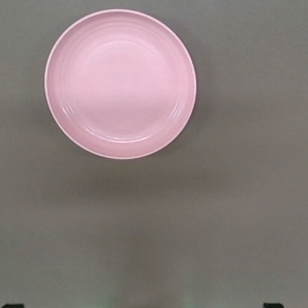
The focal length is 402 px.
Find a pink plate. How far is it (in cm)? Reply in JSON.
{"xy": [121, 83], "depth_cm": 54.6}
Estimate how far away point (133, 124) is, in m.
0.568
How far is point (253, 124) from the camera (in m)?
0.577
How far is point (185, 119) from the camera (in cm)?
54.9
